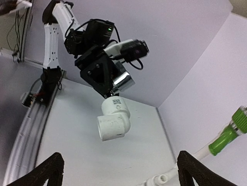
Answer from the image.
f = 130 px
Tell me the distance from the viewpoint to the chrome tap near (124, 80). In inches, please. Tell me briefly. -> 8.6 inches or so.
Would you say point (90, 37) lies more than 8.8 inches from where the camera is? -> Yes
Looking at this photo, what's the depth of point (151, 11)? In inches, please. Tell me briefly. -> I'd estimate 23.4 inches.
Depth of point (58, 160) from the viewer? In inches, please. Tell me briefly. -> Approximately 3.4 inches.
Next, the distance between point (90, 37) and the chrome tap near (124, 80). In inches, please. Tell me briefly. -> Roughly 6.5 inches.
